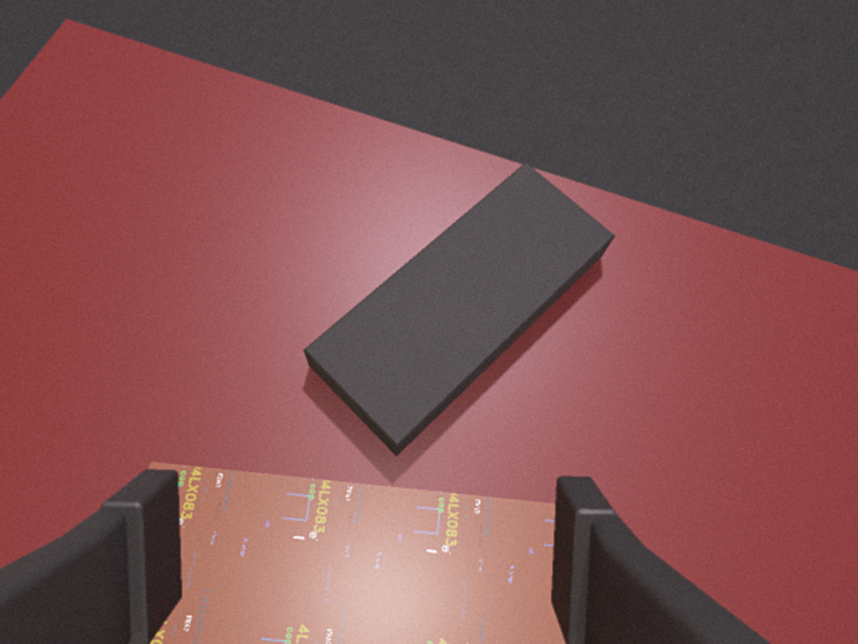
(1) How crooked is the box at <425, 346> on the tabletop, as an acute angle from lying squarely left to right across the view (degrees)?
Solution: 45 degrees.
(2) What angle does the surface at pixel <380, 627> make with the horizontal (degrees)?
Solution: 0 degrees.
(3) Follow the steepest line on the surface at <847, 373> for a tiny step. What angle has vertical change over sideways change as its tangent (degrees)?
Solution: 0 degrees.
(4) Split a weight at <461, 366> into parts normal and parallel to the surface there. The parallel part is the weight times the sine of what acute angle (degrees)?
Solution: 0 degrees.
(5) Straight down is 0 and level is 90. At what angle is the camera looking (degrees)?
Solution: 23 degrees.
